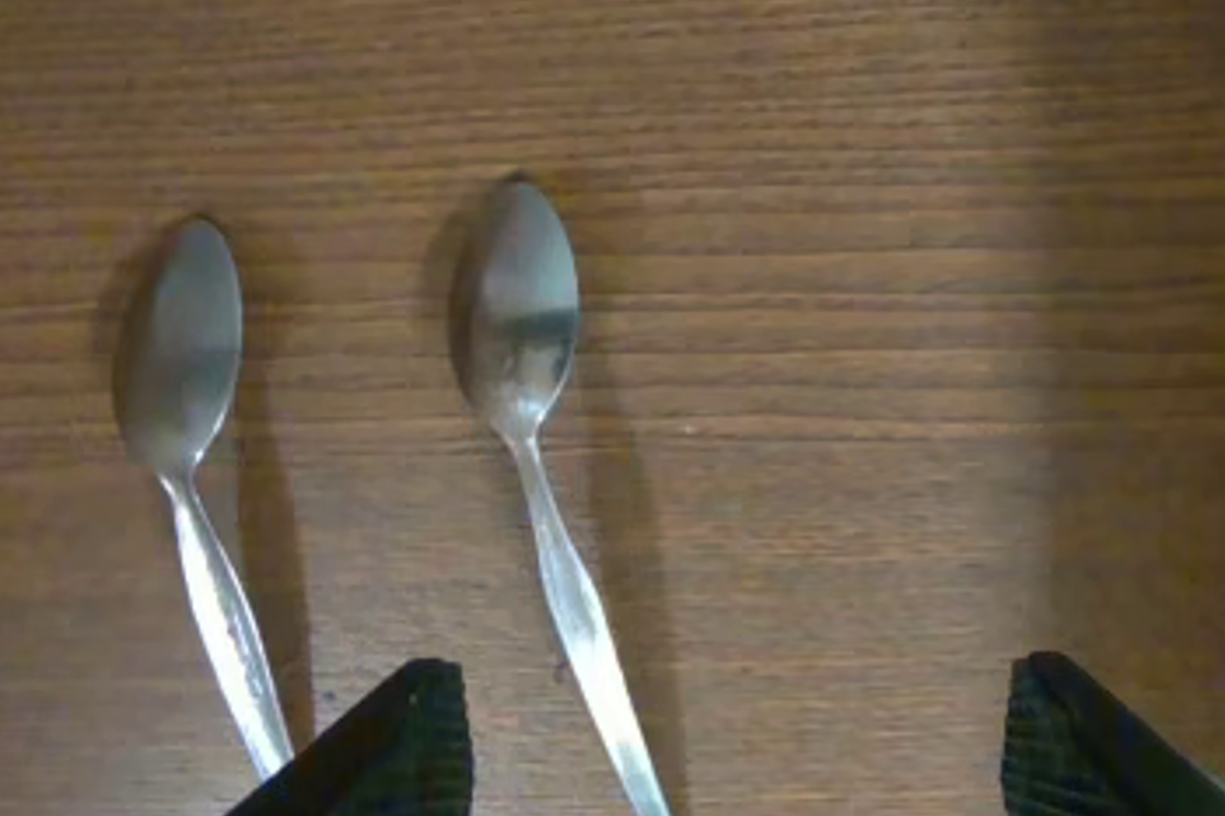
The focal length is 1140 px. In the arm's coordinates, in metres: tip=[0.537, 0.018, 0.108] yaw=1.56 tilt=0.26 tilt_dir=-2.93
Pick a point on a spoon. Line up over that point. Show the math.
Spoon: pixel (176, 362)
Spot straight below the gripper: (778, 376)
Gap right in the picture ≈ -0.107 m
Gap up in the picture ≈ 0.003 m
Picture right, in the arm's axes = (cos(yaw), sin(yaw)) = (cos(1.56), sin(1.56)) = (0.011, 1.000)
Picture up, in the arm's axes = (-sin(yaw), cos(yaw)) = (-1.000, 0.011)
Move = gap right × picture right + gap up × picture up = -0.107 × (0.011, 1.000) + 0.003 × (-1.000, 0.011) = (-0.004, -0.107) m
New position = tip + move = (0.537, 0.018) + (-0.004, -0.107) = (0.533, -0.089) m
Length of the move = √((-0.004)² + (-0.107)²) = 0.107 m
Lined up before moving (within 0.02 m)? 0.107 ≥ 0.02, so no
